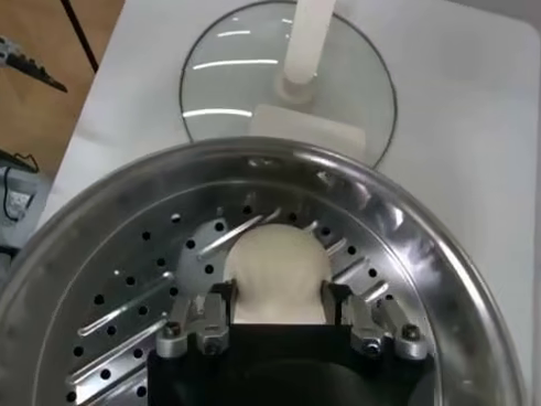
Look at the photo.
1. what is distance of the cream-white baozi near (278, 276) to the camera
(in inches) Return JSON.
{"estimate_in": 9.1}
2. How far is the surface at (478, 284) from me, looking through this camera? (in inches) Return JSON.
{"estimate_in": 8.4}
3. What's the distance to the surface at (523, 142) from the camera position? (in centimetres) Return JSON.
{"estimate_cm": 51.1}
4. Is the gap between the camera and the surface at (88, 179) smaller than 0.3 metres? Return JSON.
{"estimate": false}
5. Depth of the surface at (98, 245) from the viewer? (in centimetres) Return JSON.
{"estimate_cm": 24.4}
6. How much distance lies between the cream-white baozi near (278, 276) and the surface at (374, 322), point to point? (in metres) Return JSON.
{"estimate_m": 0.077}
